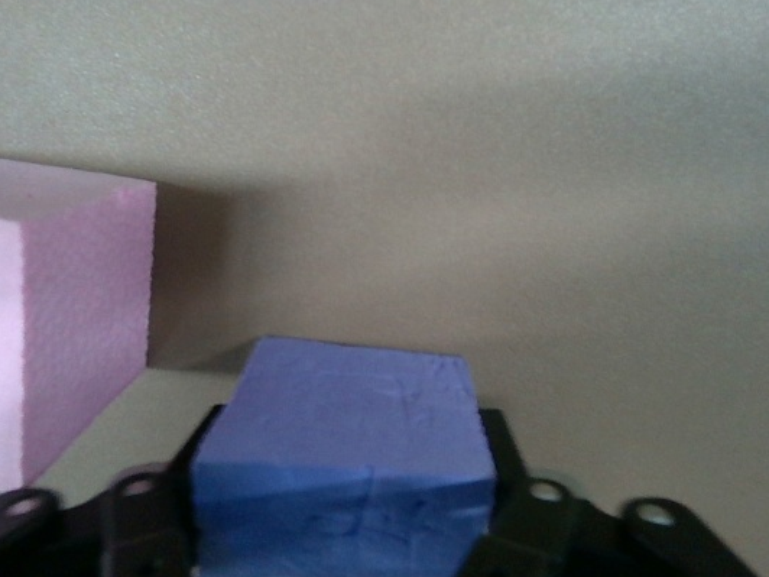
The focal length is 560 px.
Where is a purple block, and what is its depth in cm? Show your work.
Location: (344, 463)
Edges: (195, 458), (490, 458)
Size in the image = 490 - 195 = 295 px
Physical size ≈ 6.1 cm
Distance from the camera = focal length × physical size / size in the image = 560 × 6.1 / 295 = 11.6 cm
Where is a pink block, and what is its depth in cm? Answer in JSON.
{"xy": [38, 252], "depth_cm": 10.9}
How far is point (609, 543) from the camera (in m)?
0.103
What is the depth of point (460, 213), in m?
0.160
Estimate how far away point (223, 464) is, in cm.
11.1
